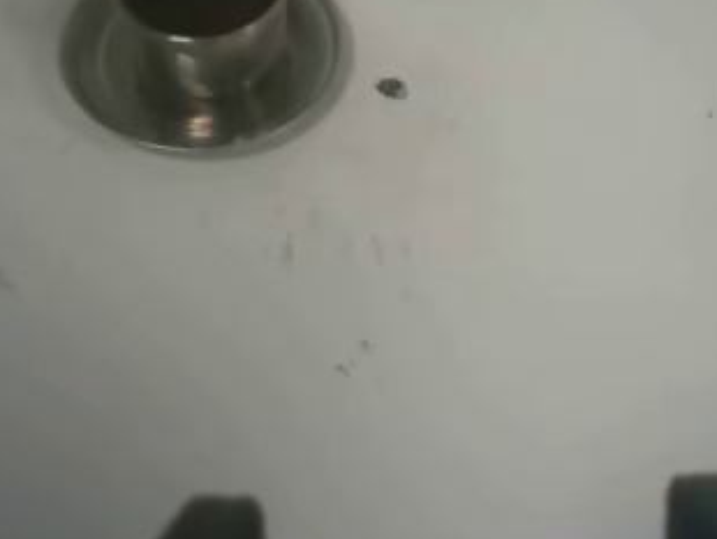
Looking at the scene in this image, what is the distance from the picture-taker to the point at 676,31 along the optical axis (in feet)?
1.610

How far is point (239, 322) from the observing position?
42.4 cm

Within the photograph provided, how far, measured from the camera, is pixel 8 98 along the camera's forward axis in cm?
47.1

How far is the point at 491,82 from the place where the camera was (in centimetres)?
47.8

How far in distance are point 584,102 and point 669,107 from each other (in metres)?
0.029

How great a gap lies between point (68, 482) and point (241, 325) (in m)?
0.067

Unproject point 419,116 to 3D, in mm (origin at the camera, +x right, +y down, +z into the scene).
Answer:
(20, -51, 468)

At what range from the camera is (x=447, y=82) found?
1.567 feet

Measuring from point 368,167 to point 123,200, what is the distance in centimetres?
7.9

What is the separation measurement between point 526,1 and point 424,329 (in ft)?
0.468

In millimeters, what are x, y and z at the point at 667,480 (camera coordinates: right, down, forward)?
(86, 59, 396)

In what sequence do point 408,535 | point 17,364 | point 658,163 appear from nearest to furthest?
point 408,535, point 17,364, point 658,163

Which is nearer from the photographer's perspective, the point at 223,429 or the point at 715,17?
the point at 223,429

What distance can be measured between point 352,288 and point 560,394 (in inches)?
2.79

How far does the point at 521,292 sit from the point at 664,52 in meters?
0.115

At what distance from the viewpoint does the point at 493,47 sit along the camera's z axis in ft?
1.596

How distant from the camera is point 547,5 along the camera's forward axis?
0.498m

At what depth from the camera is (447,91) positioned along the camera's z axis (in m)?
0.475

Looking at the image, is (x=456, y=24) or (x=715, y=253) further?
(x=456, y=24)

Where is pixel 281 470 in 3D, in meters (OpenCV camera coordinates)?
(-0.022, 0.056, 0.398)

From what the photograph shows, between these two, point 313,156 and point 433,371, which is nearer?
point 433,371

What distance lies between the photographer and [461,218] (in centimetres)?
44.6

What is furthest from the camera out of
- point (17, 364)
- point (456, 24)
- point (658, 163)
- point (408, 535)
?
point (456, 24)
